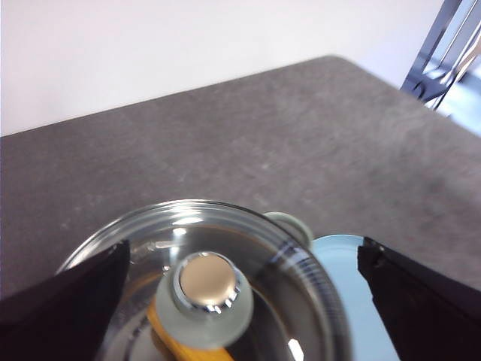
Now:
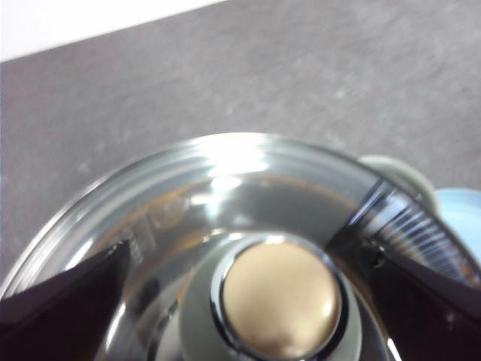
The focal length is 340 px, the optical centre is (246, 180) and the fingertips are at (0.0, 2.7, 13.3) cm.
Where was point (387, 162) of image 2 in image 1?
[285, 215]
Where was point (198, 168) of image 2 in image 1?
[162, 221]
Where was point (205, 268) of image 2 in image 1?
[169, 274]
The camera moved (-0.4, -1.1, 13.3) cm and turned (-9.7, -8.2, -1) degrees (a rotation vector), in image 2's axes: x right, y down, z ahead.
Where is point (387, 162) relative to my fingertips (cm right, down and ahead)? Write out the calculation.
Match in image 1: (285, 215)
Lens distortion: small
Corrected for the turn = (285, 215) rotated by (9.7, 8.2, 1) degrees = (335, 158)
Parallax in x = 335 - 387 = -52 px
Pixels from centre = 335 - 246 = 89 px
Depth = (focal length * move right - pixels from centre * move ahead) / parallax = (340 * (-0.4) - 89 * 13.3) / (-52) = (-136 - 1183.7) / (-52) = -1319.7 / (-52) = 25.4 cm
Right of the camera = (x - centre x) * depth / focal length = (387 - 246) * 25.4 / 340 = 10.5 cm
Down from the camera = (y - centre y) * depth / focal length = (162 - 180) * 25.4 / 340 = -1.3 cm
Offset = (right, down, depth) - fingertips = (10.5, -1.3, 25.4) - (0.0, 2.7, 13.3) = (10.5, -4.0, 12.1) cm
Would closing now pinch that exact spot? no
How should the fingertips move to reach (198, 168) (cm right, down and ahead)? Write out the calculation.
Match in image 1: (162, 221)
Lens distortion: small, but the parallax is too slight for a reliable depth
Estimated depth ~ 21.8 cm
Right of the camera = (x - centre x) * depth / focal length = (198 - 246) * 21.8 / 340 = -3.1 cm
Down from the camera = (y - centre y) * depth / focal length = (168 - 180) * 21.8 / 340 = -0.8 cm
Offset = (right, down, depth) - fingertips = (-3.1, -0.8, 21.8) - (0.0, 2.7, 13.3) = (-3.1, -3.5, 8.5) cm
Would closing now pinch that exact spot? no
